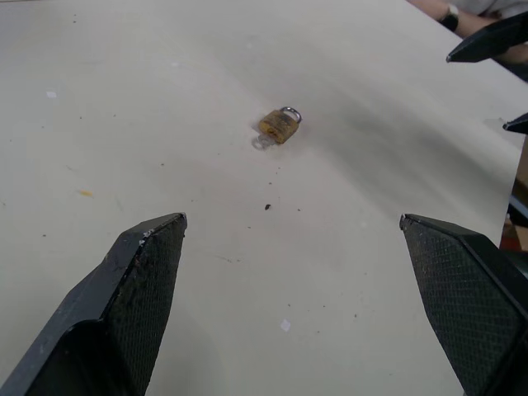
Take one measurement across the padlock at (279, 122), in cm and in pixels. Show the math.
True size ≈ 2.3 cm
Edges: (270, 113), (292, 134)
Size in pixels = √((292 - 270)² + (134 - 113)²) = 30 px
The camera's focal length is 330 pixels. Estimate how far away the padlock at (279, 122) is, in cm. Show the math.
Depth = focal length · true size / size in pixels = 330 · 2.3 / 30 = 25.3 cm
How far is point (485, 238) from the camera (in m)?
0.074
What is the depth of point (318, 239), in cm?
19.5
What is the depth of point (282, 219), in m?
0.195
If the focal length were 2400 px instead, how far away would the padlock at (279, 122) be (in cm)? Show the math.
Depth = focal length · true size / size in pixels = 2400 · 2.3 / 30 = 184.0 cm
